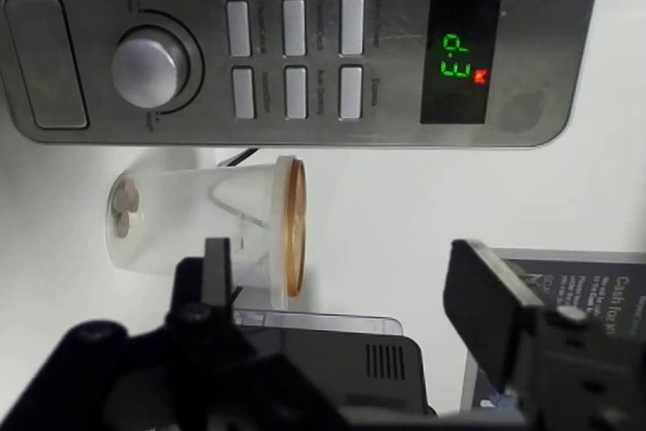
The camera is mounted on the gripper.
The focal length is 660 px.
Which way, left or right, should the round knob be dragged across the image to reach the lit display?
right

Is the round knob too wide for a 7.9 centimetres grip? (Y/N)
N

